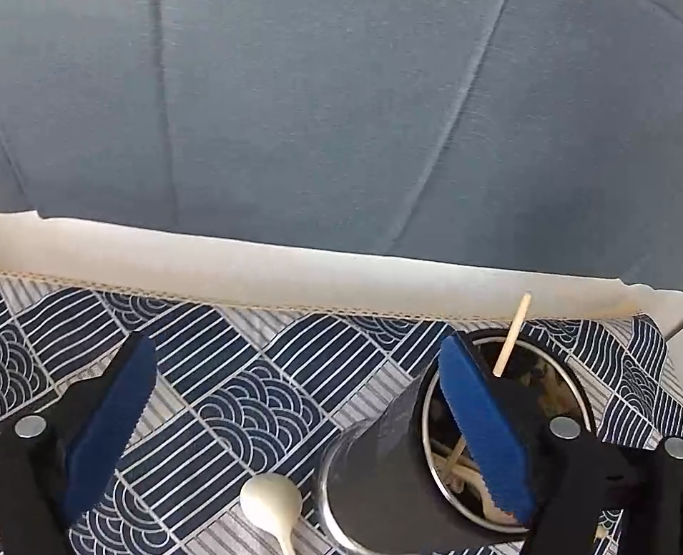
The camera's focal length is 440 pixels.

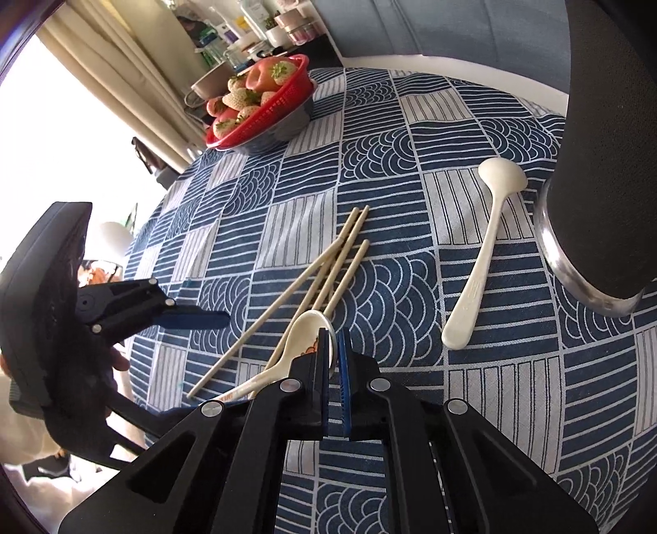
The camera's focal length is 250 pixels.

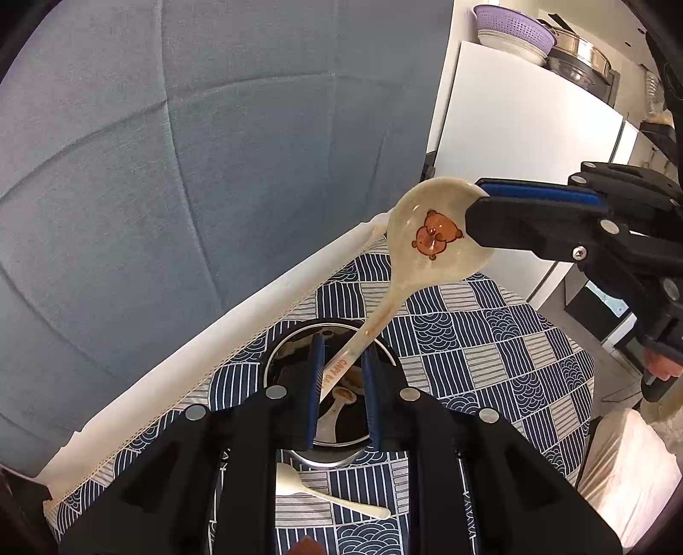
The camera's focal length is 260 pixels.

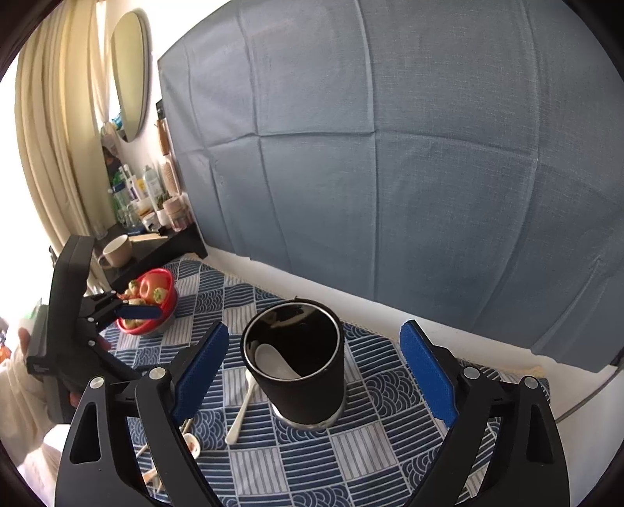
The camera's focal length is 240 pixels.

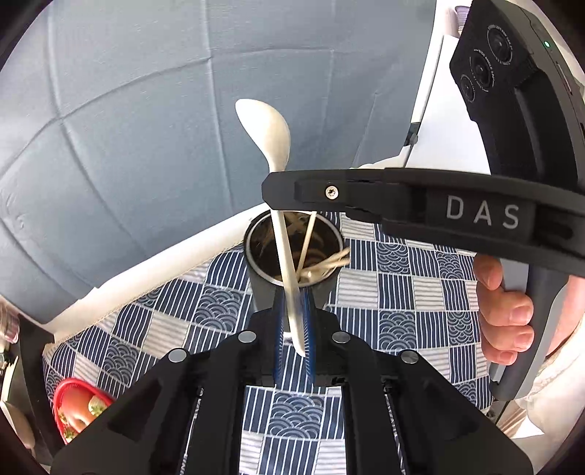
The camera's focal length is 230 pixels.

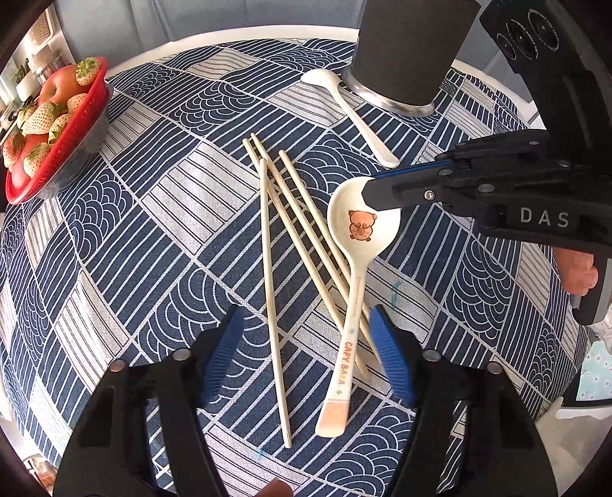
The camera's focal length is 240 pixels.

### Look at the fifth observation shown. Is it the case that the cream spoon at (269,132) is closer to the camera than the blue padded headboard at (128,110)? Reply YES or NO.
YES

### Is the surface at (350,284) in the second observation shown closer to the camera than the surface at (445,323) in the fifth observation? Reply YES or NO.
YES

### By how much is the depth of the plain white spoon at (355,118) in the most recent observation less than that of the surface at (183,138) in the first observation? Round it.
5 inches

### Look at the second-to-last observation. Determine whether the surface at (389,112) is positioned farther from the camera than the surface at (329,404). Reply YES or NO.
YES

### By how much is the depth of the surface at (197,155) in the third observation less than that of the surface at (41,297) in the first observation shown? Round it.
4 inches

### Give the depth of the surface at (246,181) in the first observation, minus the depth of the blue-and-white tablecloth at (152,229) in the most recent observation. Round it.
8 inches

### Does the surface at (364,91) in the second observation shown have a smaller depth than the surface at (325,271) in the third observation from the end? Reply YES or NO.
YES

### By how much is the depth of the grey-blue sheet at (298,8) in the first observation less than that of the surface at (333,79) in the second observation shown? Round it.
5 inches

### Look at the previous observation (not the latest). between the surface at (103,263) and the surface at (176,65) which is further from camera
the surface at (103,263)

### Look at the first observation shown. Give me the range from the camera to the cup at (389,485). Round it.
8 inches

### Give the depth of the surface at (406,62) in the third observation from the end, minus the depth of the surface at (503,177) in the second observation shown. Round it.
2 inches

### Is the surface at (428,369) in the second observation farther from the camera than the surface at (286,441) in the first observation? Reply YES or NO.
NO

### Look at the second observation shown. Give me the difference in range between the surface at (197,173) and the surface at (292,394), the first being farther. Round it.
13 inches

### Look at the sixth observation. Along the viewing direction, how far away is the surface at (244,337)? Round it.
5 inches

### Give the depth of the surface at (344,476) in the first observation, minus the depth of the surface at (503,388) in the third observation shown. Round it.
-3 inches

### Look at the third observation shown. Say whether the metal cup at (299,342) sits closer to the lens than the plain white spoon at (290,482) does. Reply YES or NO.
YES

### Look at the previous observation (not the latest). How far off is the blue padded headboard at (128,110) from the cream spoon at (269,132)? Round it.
9 inches

